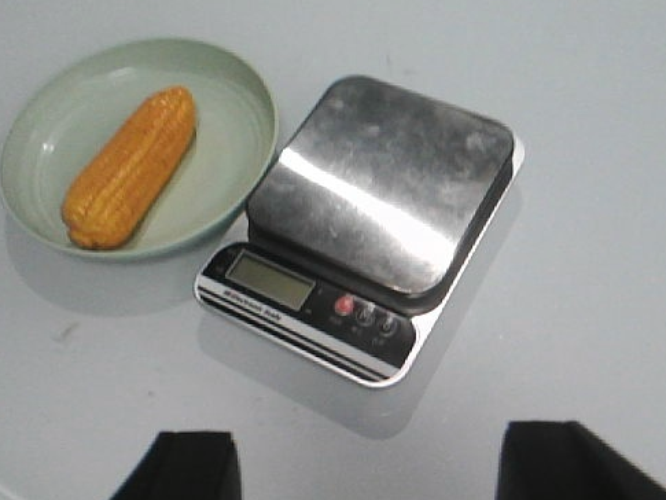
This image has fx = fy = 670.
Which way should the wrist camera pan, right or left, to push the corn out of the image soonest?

Right

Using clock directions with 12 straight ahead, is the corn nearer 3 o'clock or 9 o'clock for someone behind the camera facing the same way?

9 o'clock

